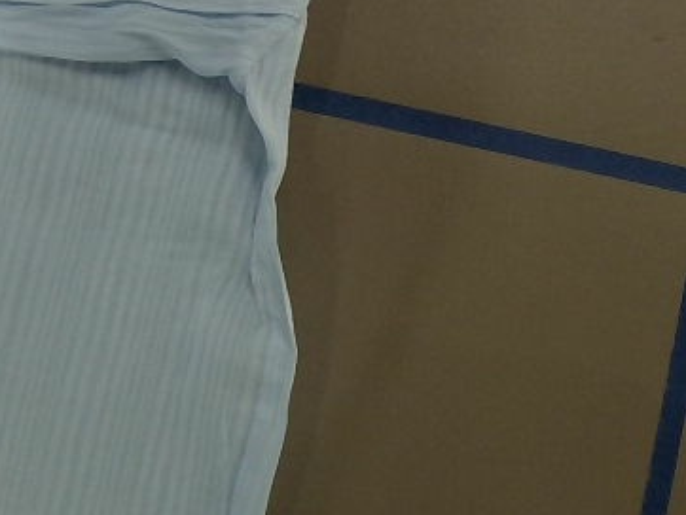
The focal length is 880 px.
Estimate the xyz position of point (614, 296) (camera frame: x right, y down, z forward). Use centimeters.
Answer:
(10.3, 1.5, 32.9)

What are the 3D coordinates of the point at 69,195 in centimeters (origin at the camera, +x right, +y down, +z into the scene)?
(-10.0, -2.3, 32.5)

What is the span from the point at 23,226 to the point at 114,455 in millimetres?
89

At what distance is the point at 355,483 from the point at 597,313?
4.35 inches

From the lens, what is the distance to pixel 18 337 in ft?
1.067

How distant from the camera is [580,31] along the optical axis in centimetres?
32.7

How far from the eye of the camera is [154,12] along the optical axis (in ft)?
1.050

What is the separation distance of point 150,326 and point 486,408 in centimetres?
12.7

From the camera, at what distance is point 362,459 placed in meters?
0.329

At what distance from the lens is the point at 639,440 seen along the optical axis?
0.330 m

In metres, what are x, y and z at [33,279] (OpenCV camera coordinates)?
(-0.112, 0.008, 0.325)

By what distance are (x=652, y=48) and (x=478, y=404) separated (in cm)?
15.2

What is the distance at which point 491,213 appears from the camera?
328mm

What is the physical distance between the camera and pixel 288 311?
32.1 cm

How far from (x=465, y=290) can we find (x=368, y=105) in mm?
79

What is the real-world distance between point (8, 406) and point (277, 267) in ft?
0.354

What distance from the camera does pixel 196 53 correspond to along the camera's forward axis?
12.48 inches

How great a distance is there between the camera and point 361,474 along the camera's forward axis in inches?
12.95
